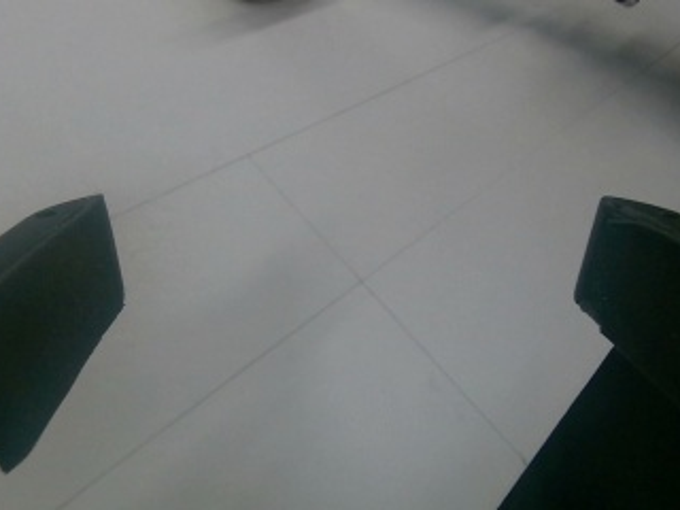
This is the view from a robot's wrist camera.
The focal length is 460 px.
- Which of the spot at pixel 394,385 and the spot at pixel 222,428 is at the front, depth-wise?
= spot at pixel 222,428
- Tell me the distance between the spot at pixel 330,188 and the spot at pixel 222,428. Measure in m. Leave out the unit.
= 0.135
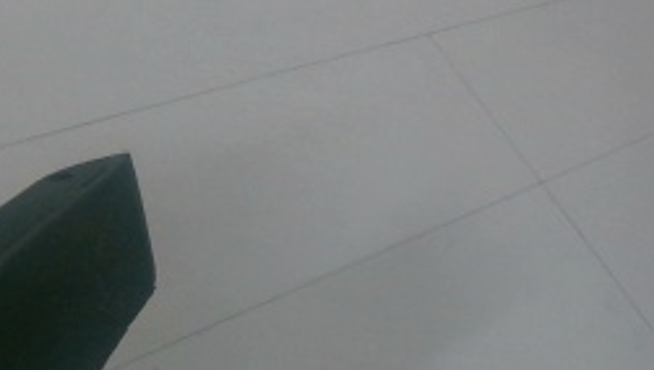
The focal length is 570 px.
- Tell me the distance between the spot at pixel 493,126 and the spot at pixel 506,102. Measure in m. Leave out the unit.
= 0.017
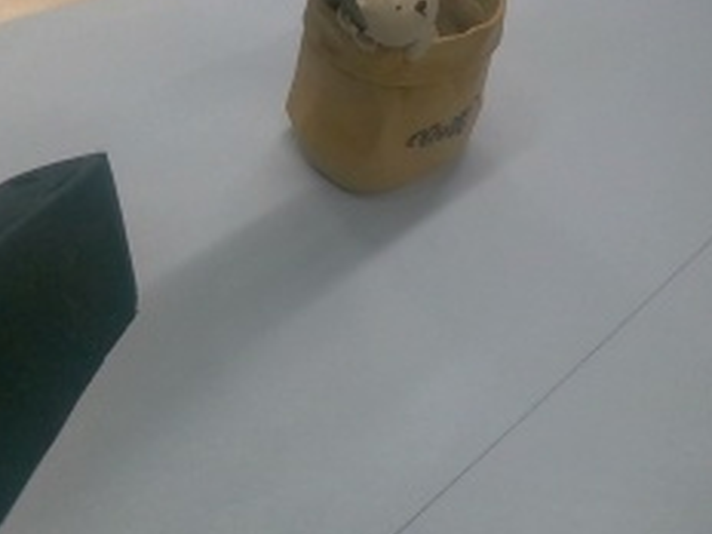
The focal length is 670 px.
- Tell me the distance between the spot at pixel 326,449 and the spot at pixel 379,262. Measure in m. Leave out the unit.
= 0.079
